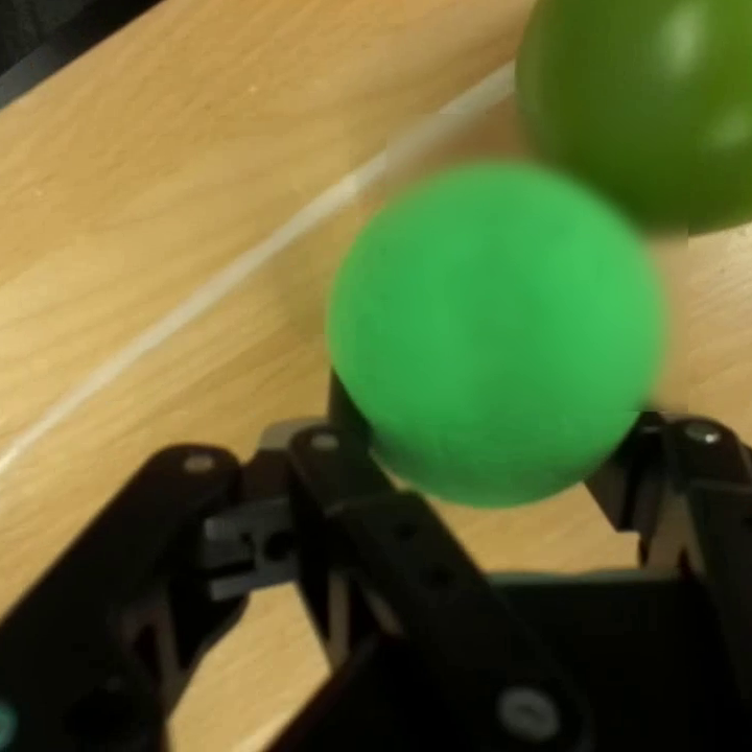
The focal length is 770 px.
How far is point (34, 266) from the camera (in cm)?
18.1
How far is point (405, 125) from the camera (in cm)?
18.5
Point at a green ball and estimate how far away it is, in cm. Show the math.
Location: (497, 299)
Edges: (352, 402), (650, 261)
Size in pixels = sqrt((650 - 352)^2 + (402 - 261)^2) = 330 px
Real size ≈ 5.8 cm
Distance from the camera = focal length * real size / size in pixels = 770 * 5.8 / 330 = 13.5 cm
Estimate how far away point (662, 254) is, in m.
0.194
